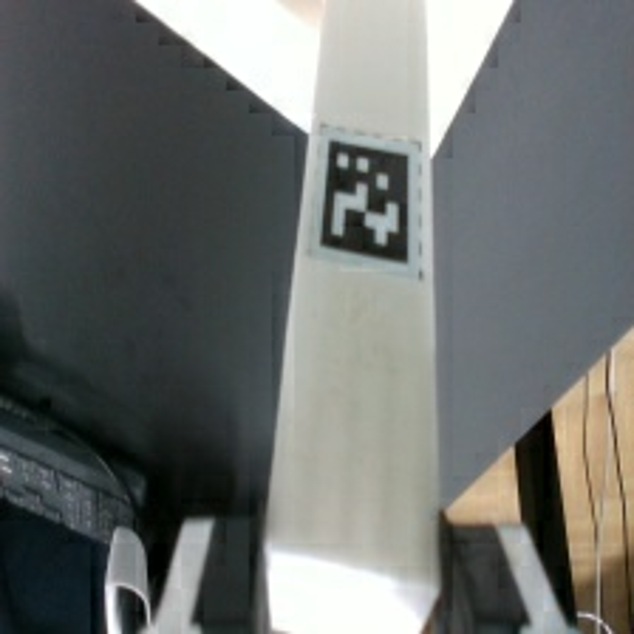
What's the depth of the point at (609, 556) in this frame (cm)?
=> 194.1 cm
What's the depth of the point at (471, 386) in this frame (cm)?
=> 32.1 cm
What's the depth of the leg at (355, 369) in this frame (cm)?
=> 9.3 cm
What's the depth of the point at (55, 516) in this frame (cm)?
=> 49.3 cm
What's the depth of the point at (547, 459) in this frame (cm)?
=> 84.9 cm
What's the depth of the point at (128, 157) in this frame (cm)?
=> 25.9 cm
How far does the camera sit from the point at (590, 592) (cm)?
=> 213.0 cm
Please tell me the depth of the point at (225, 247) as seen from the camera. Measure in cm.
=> 28.5 cm
